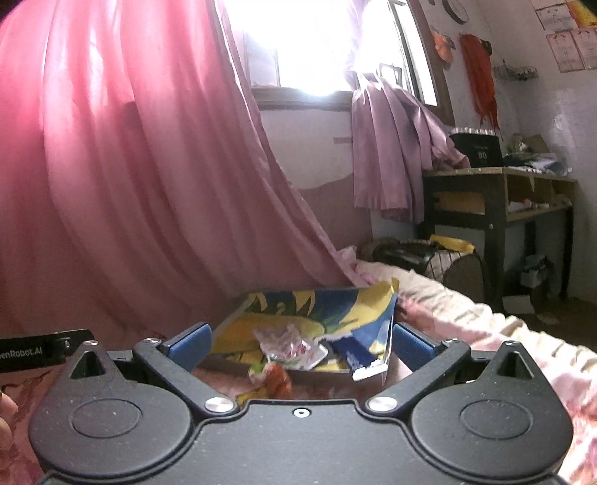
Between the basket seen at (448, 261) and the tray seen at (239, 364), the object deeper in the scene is the basket.
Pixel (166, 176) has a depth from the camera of 54.6 centimetres.
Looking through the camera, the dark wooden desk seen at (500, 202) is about 62.3 centimetres away.
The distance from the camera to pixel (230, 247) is 64.1 centimetres.
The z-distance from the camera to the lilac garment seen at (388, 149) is 79.0 centimetres.
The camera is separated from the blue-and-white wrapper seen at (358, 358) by 36.6 centimetres.
